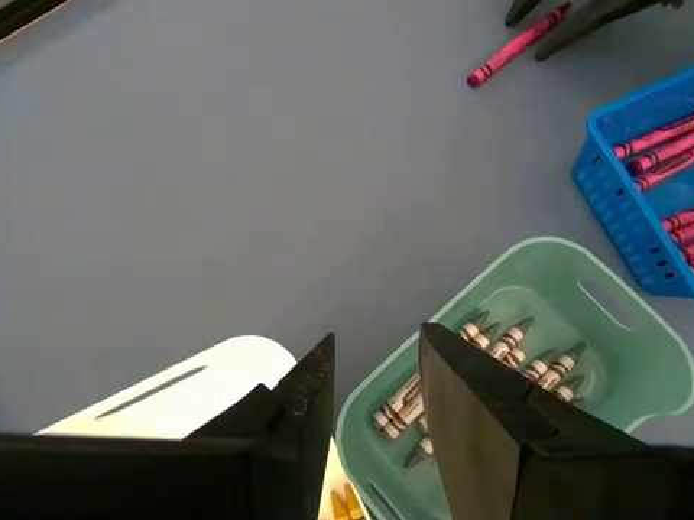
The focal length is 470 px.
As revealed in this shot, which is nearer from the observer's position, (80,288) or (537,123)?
(80,288)

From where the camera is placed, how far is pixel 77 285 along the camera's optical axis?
28.1 cm

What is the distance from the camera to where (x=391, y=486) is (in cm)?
24.6

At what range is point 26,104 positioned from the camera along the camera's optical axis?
1.012ft

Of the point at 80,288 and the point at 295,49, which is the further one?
the point at 295,49

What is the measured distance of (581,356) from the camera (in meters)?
0.268

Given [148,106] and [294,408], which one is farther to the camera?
[148,106]

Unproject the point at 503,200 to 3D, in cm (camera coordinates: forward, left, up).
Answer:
(29.8, -9.7, 3.7)

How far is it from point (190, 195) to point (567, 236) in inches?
9.32

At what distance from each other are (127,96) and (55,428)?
0.713 ft

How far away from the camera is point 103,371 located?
26.9 centimetres

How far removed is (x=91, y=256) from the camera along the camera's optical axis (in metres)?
0.285

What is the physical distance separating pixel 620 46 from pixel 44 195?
0.397 m

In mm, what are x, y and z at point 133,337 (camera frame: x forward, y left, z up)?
(274, 129, -47)

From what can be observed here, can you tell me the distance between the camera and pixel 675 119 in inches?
11.70

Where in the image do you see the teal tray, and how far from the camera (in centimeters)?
(638,379), 24.4 centimeters

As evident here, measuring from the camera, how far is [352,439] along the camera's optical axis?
227mm

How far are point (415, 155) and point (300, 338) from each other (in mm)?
137
